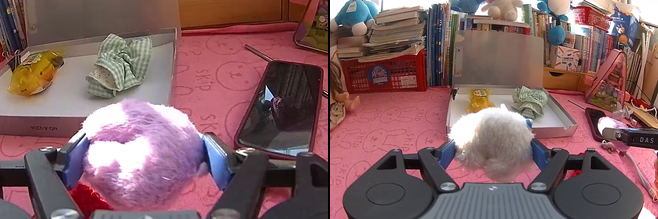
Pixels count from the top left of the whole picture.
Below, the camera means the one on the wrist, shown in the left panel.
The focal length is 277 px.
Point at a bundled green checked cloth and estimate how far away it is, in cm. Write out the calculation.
Position in the image: (121, 65)
Edges: (96, 59), (145, 73)
Apparent span = √((145 − 96)² + (73 − 59)²) = 51 px
Physical span ≈ 7.1 cm
Distance = focal length × physical span / apparent span = 277 × 7.1 / 51 = 38.6 cm
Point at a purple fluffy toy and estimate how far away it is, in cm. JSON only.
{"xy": [142, 152], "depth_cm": 11.6}
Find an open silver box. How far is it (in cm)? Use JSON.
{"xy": [8, 126], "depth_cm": 32.1}
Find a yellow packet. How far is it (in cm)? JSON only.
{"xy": [36, 73], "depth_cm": 40.1}
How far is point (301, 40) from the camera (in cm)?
39.3
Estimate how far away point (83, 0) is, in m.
0.512
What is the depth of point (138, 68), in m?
0.380
